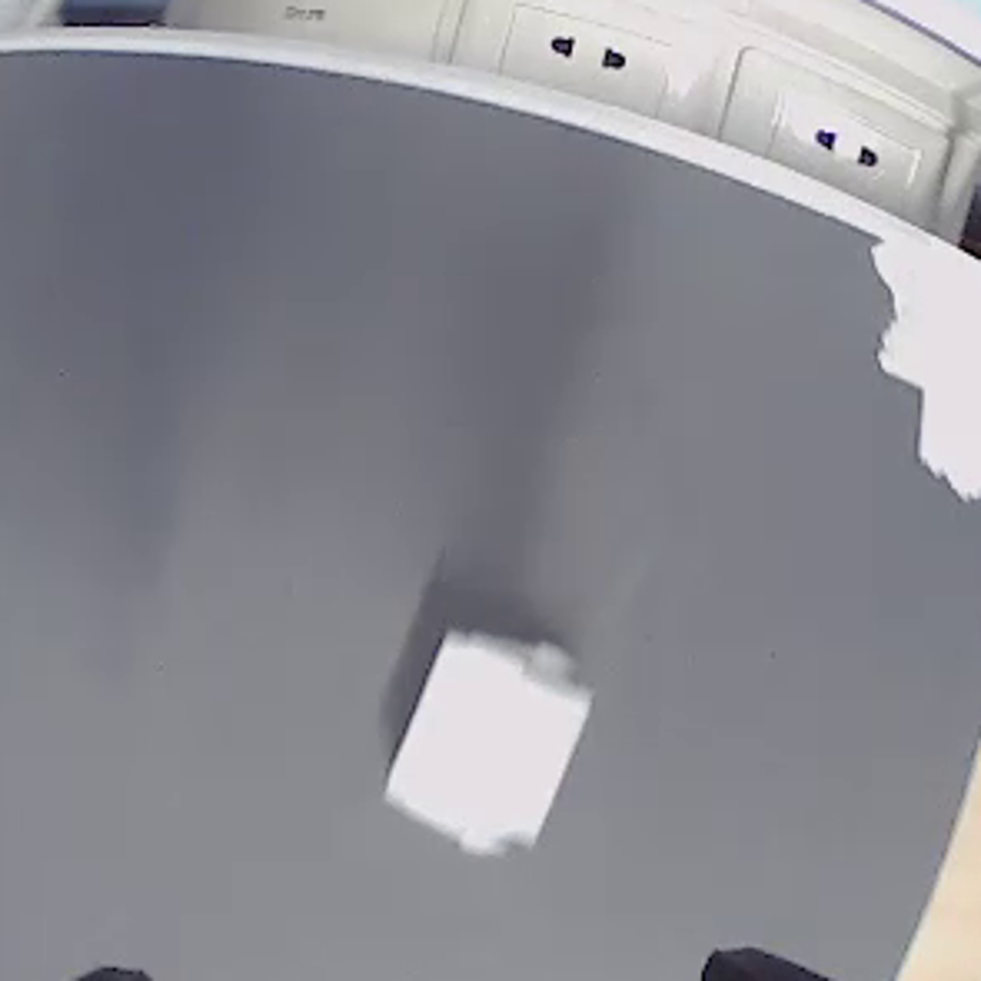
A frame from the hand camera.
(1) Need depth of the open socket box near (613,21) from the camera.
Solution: 24.8 centimeters
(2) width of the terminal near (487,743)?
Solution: 2.5 centimeters
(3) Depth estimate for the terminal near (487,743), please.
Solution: 13.7 centimeters
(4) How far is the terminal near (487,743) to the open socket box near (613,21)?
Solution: 22.2 centimeters
